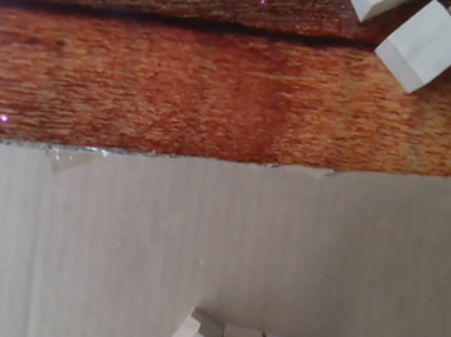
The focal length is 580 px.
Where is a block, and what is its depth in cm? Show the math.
Pixel: (427, 45)
Endpoints: (404, 23), (442, 71)
Size in the image = √((442 − 404)² + (71 − 23)²) = 61 px
True size ≈ 3.0 cm
Distance = focal length × true size / size in the image = 580 × 3.0 / 61 = 28.5 cm
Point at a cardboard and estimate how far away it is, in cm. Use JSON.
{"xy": [19, 269], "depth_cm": 31.3}
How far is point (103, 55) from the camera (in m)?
0.318
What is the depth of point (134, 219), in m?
0.313
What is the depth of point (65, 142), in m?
0.320
